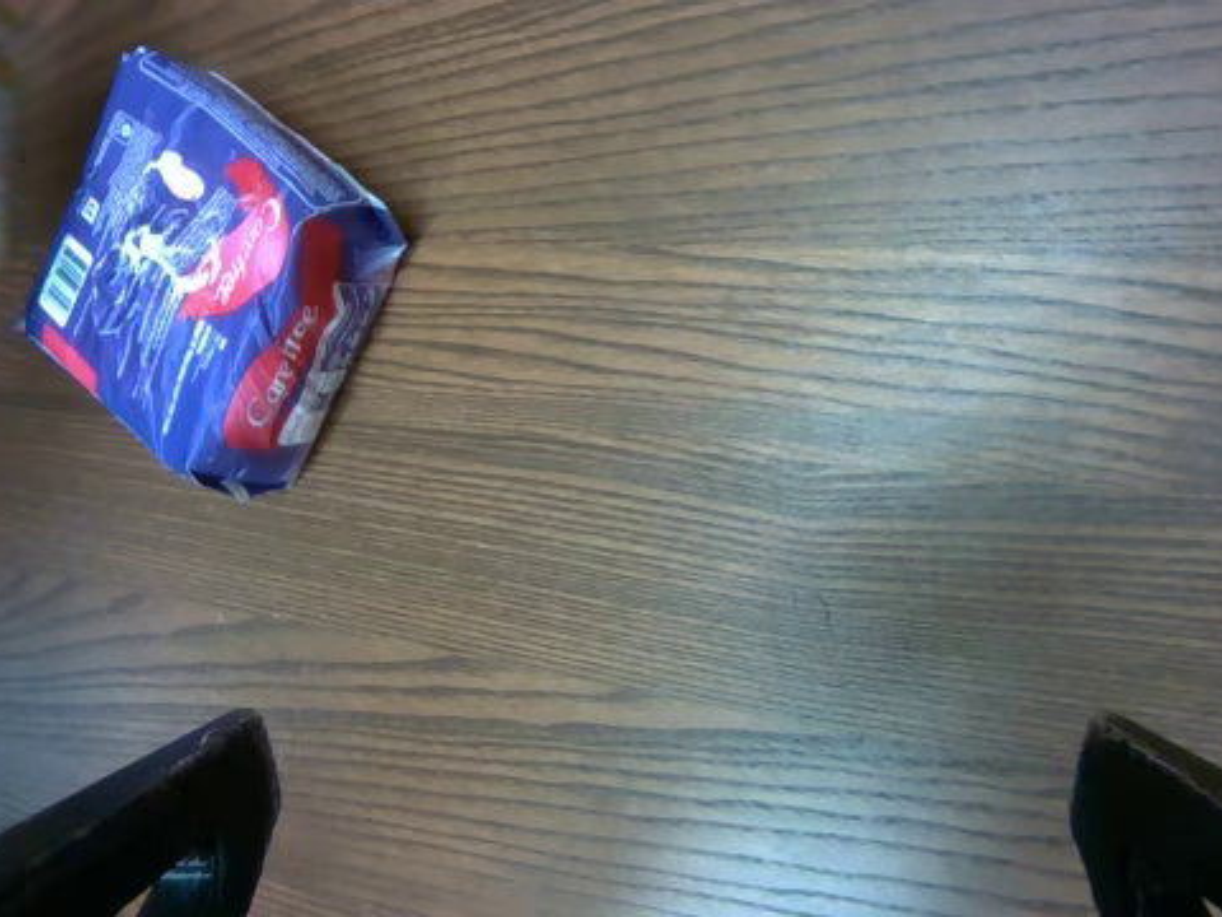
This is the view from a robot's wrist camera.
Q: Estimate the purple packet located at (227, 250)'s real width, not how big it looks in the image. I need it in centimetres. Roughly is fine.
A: approximately 12 cm
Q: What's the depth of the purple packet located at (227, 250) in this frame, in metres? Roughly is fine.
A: approximately 0.29 m
